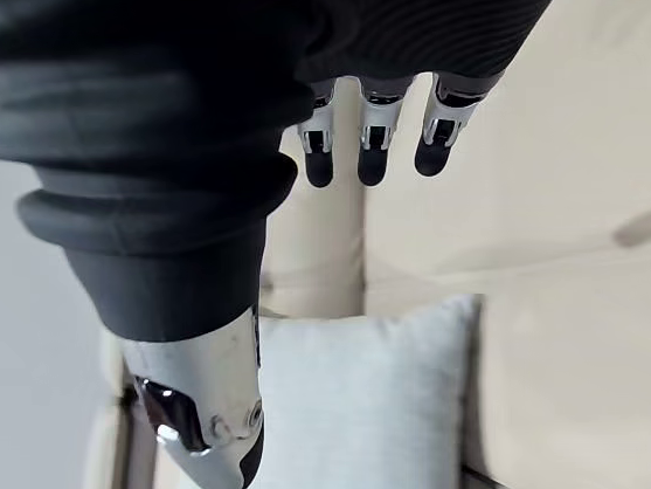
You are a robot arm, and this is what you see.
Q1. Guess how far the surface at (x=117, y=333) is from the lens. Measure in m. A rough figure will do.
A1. 0.06

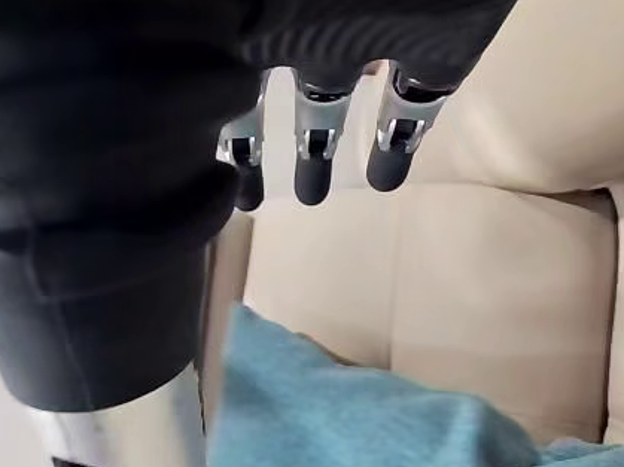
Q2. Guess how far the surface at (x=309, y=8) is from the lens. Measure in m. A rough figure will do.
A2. 0.07

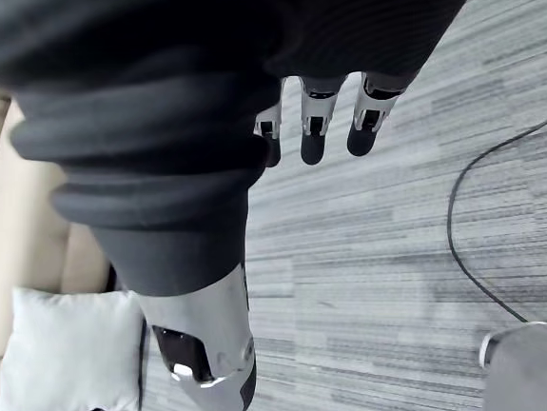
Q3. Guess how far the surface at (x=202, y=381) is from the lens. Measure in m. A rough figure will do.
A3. 0.07

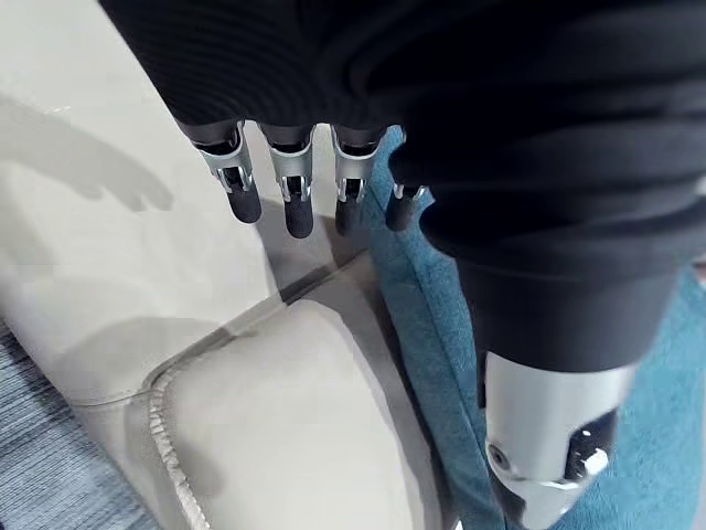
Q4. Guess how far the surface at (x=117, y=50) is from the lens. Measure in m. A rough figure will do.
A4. 0.19

